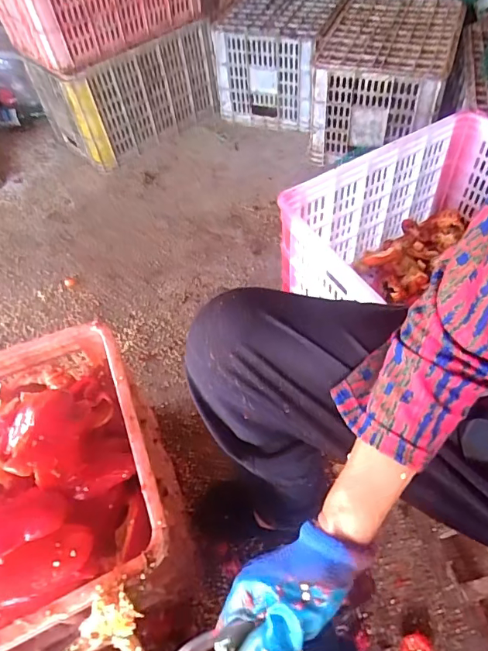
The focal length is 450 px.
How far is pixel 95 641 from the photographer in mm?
455

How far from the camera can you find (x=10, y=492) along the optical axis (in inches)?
20.25

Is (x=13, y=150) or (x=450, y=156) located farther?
(x=13, y=150)

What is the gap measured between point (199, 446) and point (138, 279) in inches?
18.66

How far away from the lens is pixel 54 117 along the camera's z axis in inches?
55.92

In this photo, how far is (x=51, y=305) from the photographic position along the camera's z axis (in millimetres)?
1096

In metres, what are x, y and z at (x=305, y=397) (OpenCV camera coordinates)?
(0.058, 0.067, 0.424)

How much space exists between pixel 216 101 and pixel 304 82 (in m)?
0.371

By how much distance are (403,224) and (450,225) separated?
11.9 cm

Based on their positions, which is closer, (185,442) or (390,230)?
(185,442)

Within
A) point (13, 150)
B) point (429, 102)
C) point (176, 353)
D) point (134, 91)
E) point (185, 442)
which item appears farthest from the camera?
point (13, 150)

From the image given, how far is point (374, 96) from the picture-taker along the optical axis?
3.790ft

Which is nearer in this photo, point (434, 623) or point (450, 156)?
point (434, 623)

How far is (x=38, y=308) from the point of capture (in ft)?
3.569

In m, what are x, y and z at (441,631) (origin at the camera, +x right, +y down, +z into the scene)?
(0.284, 0.439, 0.653)

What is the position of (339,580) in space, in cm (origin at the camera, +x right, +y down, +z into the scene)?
(7.1, 18.9, 33.8)

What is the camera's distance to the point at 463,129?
0.943 m

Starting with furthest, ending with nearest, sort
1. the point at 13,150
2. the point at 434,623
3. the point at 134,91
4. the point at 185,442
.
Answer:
the point at 13,150 → the point at 134,91 → the point at 185,442 → the point at 434,623

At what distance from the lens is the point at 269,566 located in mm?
364

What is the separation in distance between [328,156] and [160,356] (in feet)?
2.659

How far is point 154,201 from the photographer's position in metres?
1.312

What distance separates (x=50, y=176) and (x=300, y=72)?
2.785 feet

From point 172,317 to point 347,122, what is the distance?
744mm
